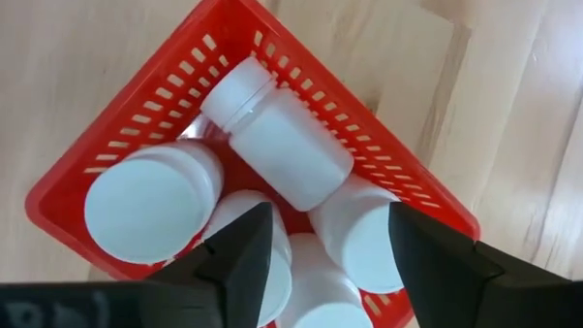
If the white-capped bottle at column 283, row 142 were knocked directly away from the round cap at column 145, row 207, would it slide toward the left or right edge of the picture? Answer in JSON.
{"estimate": "right"}
Going sideways from the right border of the picture to the white-capped bottle at column 283, row 142, would the path cross the round cap at column 145, row 207's horizontal position? Answer in JSON.
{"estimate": "no"}
